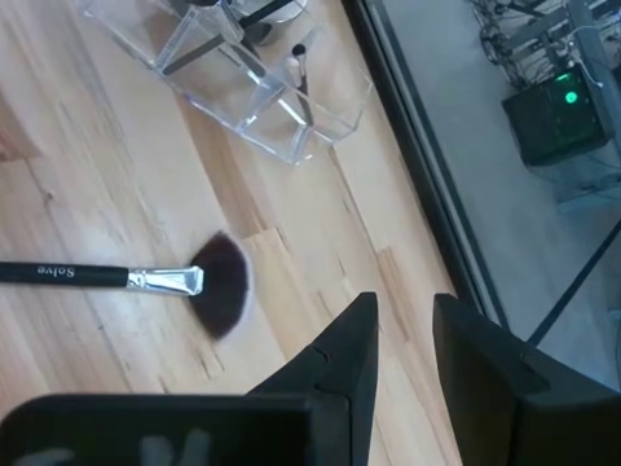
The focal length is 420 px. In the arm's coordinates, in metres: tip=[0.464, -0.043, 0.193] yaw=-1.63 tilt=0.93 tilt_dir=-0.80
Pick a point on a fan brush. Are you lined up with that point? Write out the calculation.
Fan brush: at (146, 280)
Spot straight below the gripper: (158, 331)
Error right in the picture ≈ -0.013 m
Error up in the picture ≈ 0.030 m
Picture right, in the arm's axes = (cos(yaw), sin(yaw)) = (cos(-1.63), sin(-1.63)) = (-0.059, -0.998)
Picture up, in the arm's axes = (-sin(yaw), cos(yaw)) = (0.998, -0.059)
Move = error right · picture right + error up · picture up = -0.013 · (-0.059, -0.998) + 0.030 · (0.998, -0.059) = (0.031, 0.011) m
Target = tip + move = (0.464, -0.043) + (0.031, 0.011) = (0.495, -0.032) m
Length of the move = √(0.031² + 0.011²) = 0.033 m
Lined up (within 0.02 m)? 0.033 ≥ 0.02, so no
